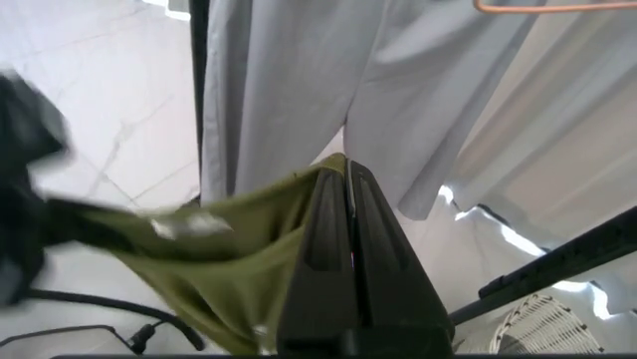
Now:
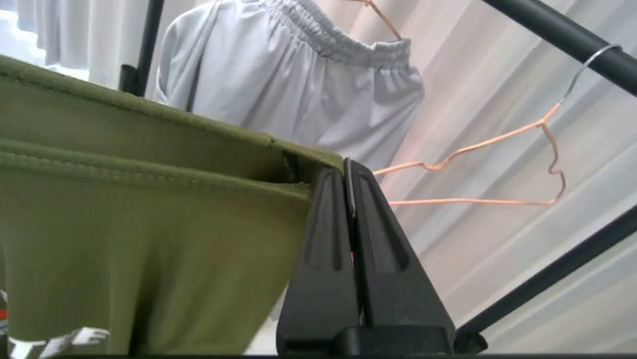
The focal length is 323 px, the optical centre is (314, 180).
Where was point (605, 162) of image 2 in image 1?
out of view
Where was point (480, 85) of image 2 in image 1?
out of view
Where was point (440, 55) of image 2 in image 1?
out of view
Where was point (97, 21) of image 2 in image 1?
out of view
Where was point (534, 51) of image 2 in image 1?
out of view
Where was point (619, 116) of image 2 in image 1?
out of view
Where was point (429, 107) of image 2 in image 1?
out of view
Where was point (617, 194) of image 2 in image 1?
out of view
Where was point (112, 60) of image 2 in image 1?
out of view
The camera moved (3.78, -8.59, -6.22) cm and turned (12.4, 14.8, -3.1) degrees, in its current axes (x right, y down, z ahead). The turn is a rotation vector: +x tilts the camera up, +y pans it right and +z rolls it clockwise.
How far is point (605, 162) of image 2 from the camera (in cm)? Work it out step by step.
Match in image 1: out of view, so can't triangulate
Depth by eye ≈ 91.4 cm
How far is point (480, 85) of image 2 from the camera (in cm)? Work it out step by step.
Match in image 1: out of view, so can't triangulate
Depth by eye ≈ 95.7 cm
